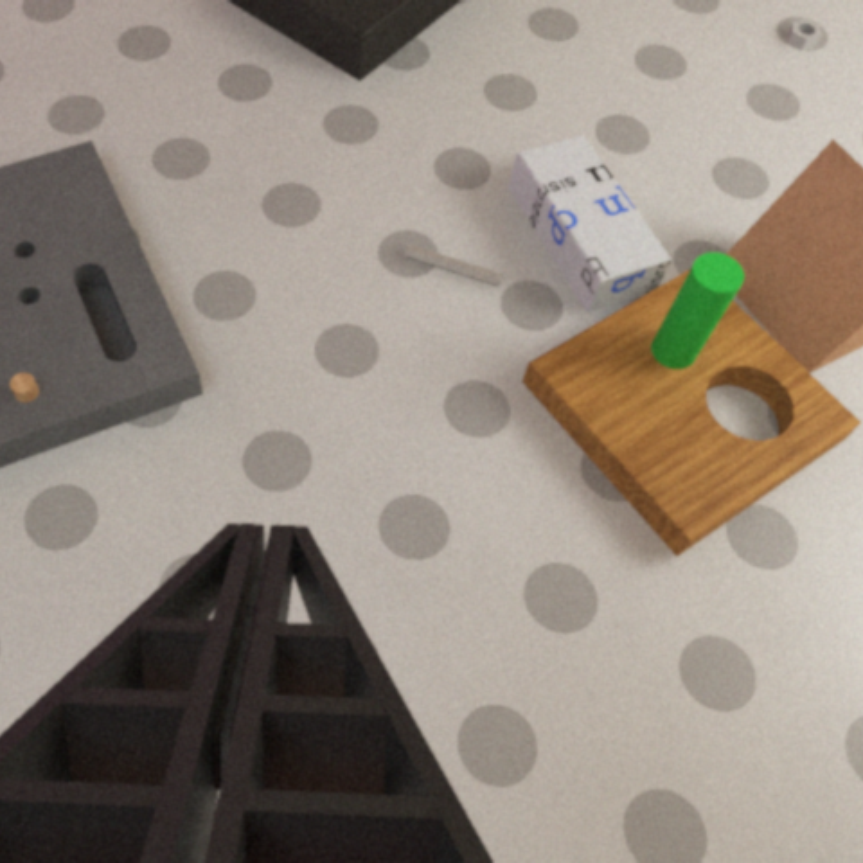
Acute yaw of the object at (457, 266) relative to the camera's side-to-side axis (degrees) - 19 deg
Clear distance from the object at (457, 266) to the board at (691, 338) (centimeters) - 4 centimetres
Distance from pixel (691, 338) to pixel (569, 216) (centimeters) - 7 centimetres
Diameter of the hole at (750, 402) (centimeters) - 3 centimetres
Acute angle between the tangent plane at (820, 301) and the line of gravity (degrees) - 27 deg
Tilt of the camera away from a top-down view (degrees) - 31 deg
